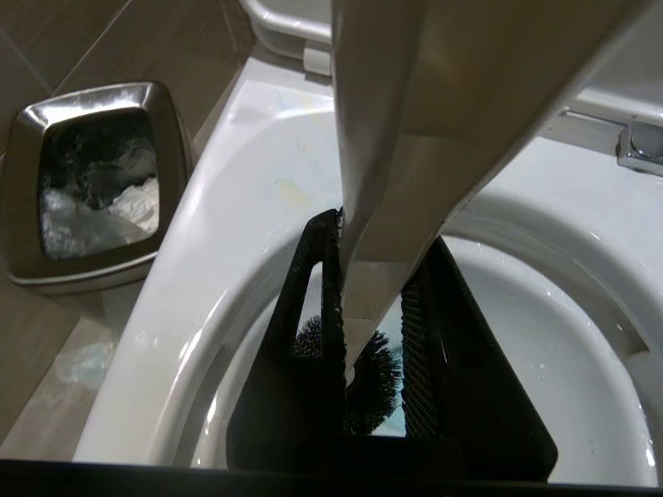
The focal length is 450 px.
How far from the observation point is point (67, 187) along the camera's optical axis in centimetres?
49.1

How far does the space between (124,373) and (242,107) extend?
0.185 metres

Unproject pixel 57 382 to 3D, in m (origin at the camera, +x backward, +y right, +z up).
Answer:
(-0.641, -0.402, -0.196)

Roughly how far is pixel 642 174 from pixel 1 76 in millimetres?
574

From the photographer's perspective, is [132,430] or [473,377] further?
[132,430]

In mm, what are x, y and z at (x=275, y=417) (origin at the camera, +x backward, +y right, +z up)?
(-70, -9, -27)

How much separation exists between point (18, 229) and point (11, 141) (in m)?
0.105

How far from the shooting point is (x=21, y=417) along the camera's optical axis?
2.027ft

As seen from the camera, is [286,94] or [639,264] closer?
[639,264]

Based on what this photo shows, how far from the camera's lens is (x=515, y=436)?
68 millimetres

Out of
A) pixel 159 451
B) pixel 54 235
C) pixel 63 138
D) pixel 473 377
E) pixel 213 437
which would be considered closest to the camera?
pixel 473 377

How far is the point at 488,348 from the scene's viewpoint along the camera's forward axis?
0.082 m

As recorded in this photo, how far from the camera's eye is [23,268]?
1.294 feet

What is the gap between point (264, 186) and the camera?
281 mm

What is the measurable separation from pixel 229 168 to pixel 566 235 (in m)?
0.215

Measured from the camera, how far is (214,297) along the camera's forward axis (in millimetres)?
255

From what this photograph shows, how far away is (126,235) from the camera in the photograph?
0.470 m

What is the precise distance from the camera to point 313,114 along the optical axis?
301 mm

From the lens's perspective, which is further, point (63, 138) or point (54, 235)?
point (63, 138)

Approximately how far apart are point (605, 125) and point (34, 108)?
1.719 ft

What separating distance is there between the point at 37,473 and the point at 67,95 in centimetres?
53.0

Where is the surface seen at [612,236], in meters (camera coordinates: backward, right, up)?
(-0.262, 0.165, 0.007)

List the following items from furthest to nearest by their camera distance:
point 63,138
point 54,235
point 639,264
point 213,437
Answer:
point 63,138, point 54,235, point 213,437, point 639,264
